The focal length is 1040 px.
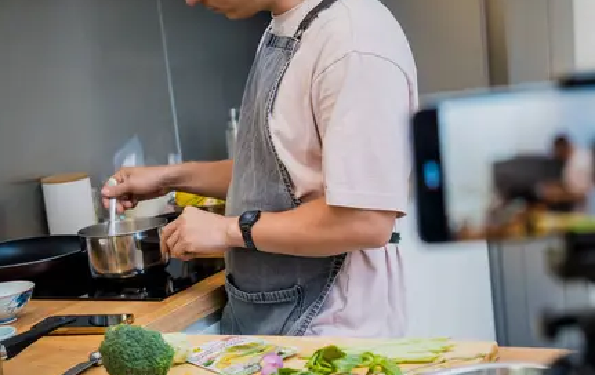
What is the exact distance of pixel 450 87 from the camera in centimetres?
293

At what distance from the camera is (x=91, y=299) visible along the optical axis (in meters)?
2.02

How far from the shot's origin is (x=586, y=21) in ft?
10.0

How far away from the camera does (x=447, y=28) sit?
2.91 m

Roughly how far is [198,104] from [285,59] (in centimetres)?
117

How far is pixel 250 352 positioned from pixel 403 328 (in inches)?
18.4

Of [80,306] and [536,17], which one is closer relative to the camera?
[80,306]

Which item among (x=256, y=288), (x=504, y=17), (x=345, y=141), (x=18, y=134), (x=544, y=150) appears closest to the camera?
(x=544, y=150)

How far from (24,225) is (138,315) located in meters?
0.67

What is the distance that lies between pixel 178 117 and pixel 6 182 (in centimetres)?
62

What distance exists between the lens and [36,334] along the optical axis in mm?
1696

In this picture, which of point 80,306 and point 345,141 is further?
point 80,306

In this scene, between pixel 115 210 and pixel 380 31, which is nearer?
pixel 380 31

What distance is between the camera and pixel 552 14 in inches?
118

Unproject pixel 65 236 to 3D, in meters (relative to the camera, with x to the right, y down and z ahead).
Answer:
(-0.52, 0.11, 2.33)

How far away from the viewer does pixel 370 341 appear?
148cm

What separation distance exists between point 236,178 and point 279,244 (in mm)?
209

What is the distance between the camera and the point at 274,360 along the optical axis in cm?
139

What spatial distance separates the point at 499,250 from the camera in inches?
117

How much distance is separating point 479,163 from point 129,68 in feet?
6.89

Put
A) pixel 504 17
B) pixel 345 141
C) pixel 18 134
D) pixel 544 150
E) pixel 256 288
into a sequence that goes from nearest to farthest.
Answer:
pixel 544 150
pixel 345 141
pixel 256 288
pixel 18 134
pixel 504 17

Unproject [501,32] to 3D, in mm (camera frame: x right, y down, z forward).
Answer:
(561, -426, 2880)

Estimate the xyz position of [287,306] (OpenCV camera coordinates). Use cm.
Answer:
(-2, 21, 183)
